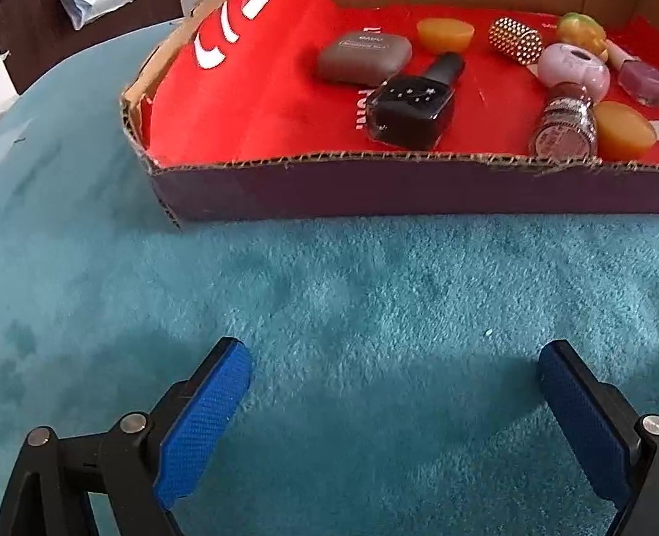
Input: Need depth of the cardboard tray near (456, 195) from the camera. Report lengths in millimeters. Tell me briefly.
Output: About 121 mm from the camera.
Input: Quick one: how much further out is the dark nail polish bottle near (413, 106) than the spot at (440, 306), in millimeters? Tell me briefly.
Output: Roughly 26 mm farther from the camera.
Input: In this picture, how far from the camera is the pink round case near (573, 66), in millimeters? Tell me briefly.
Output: 155 mm from the camera.
